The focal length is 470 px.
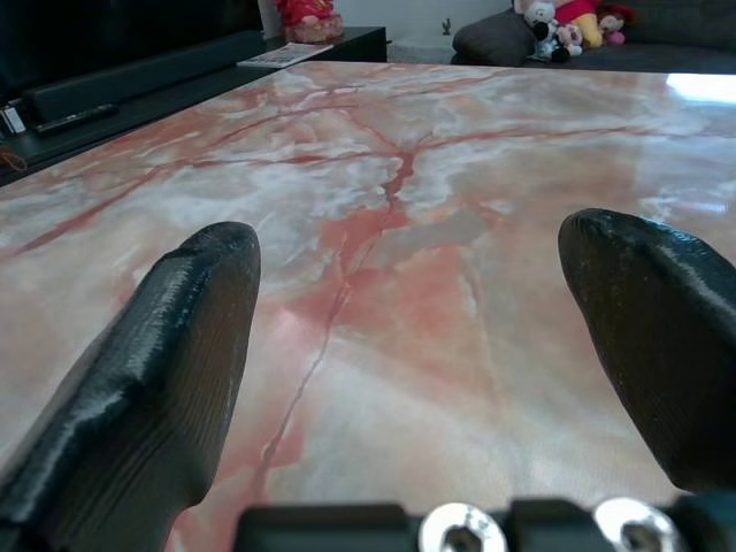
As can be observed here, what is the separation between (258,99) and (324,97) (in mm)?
102

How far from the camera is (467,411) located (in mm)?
184

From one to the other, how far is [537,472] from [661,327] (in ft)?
0.36

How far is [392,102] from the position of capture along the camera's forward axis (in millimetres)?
538

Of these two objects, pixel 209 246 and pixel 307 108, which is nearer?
pixel 209 246

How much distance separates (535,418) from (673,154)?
0.953 ft

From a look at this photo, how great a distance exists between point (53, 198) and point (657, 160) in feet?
1.70

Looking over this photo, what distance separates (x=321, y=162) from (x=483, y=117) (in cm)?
18.2

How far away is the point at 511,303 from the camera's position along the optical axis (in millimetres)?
237

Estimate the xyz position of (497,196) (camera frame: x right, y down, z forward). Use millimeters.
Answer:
(94, -56, 335)

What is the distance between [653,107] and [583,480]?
0.41 meters

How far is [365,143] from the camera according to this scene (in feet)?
1.48

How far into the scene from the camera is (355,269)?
278 mm

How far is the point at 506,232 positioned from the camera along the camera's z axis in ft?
0.96

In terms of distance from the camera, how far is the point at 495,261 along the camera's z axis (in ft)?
0.88

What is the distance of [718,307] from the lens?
0.06 metres

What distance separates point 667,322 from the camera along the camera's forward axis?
6.9cm

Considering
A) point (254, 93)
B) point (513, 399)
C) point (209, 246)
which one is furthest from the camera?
point (254, 93)

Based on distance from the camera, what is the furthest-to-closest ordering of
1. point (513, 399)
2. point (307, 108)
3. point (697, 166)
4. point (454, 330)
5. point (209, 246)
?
point (307, 108) > point (697, 166) > point (454, 330) > point (513, 399) > point (209, 246)

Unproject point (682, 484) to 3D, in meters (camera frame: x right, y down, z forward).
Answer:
(0.047, 0.032, 0.069)

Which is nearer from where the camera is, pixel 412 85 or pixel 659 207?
pixel 659 207

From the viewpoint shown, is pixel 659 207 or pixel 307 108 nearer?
pixel 659 207

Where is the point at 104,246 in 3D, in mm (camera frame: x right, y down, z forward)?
(-194, -20, 341)
